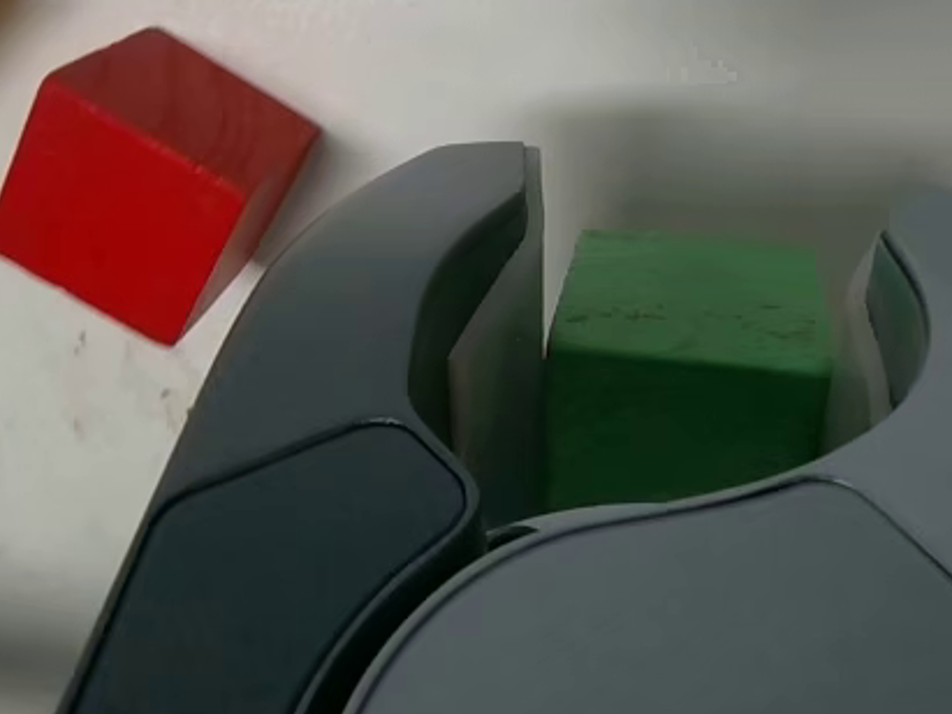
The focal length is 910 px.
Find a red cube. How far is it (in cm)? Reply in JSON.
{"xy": [156, 163], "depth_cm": 16.2}
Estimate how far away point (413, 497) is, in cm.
7.1
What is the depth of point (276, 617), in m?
0.06
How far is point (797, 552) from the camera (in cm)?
6.2
